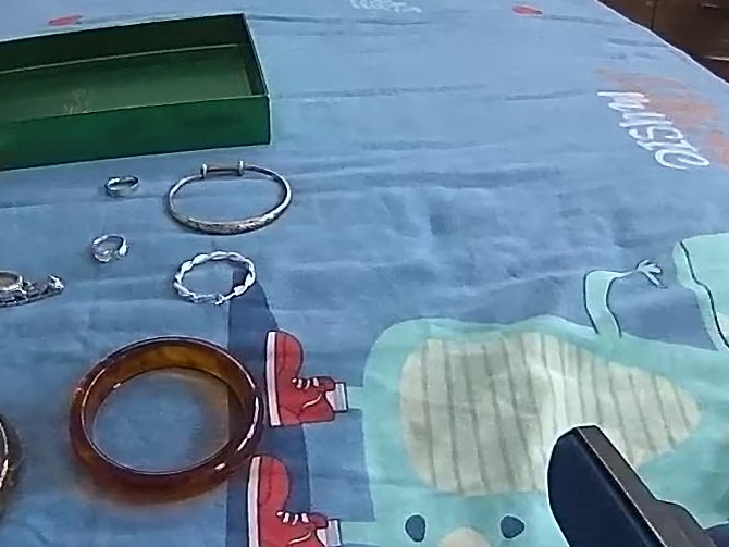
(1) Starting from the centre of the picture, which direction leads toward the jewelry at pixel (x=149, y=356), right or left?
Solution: left
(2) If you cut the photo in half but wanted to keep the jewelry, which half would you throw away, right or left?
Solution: right
